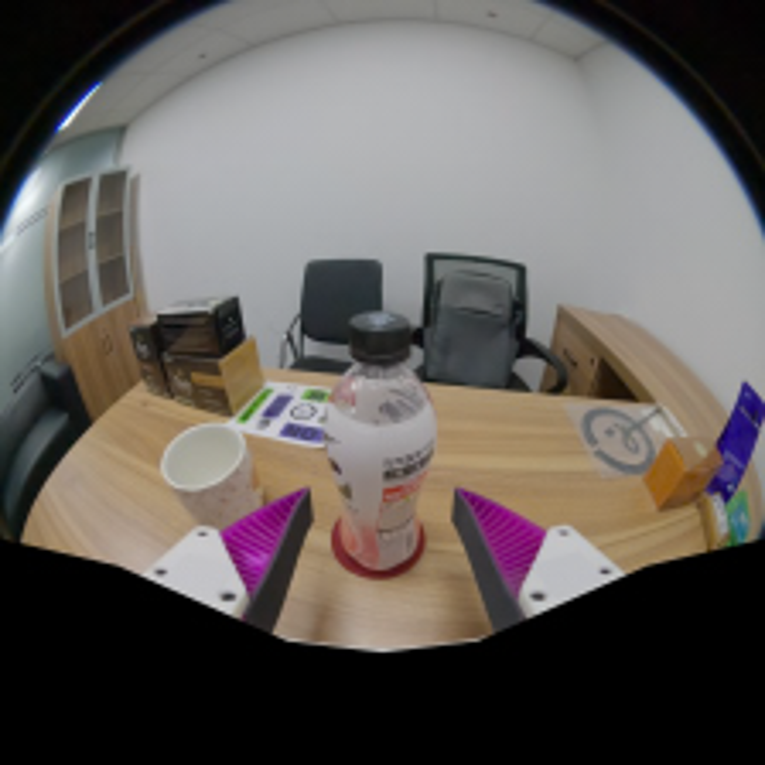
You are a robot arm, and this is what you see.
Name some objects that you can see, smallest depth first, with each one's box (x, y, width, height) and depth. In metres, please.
- plastic bottle: [324, 311, 113, 263], 0.143 m
- red coaster: [331, 523, 92, 58], 0.236 m
- white cup: [161, 423, 102, 106], 0.272 m
- black box: [157, 297, 89, 58], 0.351 m
- black box: [130, 318, 41, 78], 0.390 m
- black box: [164, 338, 99, 79], 0.391 m
- wooden cabinet: [543, 307, 99, 93], 0.790 m
- black office chair: [413, 253, 154, 140], 0.999 m
- gray backpack: [423, 270, 96, 119], 1.001 m
- black office chair: [280, 260, 102, 112], 1.296 m

